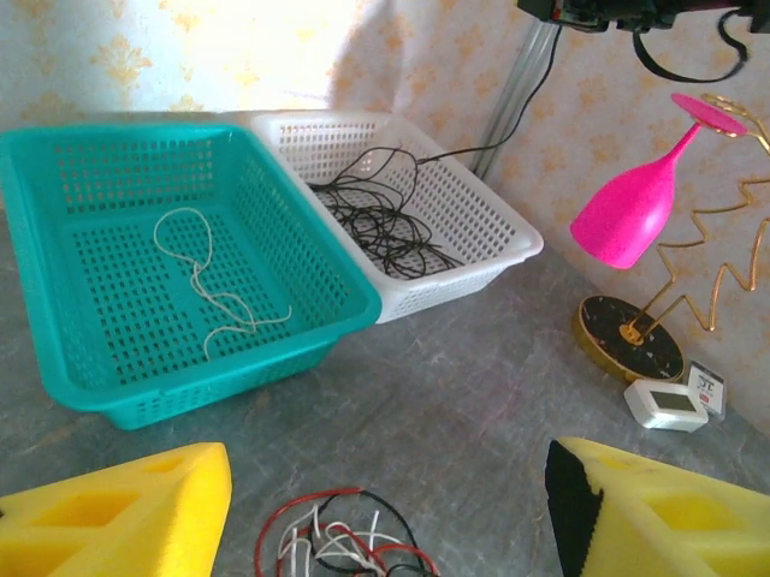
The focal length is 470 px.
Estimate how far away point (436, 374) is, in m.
0.528
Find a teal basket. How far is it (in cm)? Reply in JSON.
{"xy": [122, 325], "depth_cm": 45.8}
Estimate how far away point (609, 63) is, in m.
0.720
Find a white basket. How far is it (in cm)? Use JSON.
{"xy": [477, 228], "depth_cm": 65.7}
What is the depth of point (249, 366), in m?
0.347
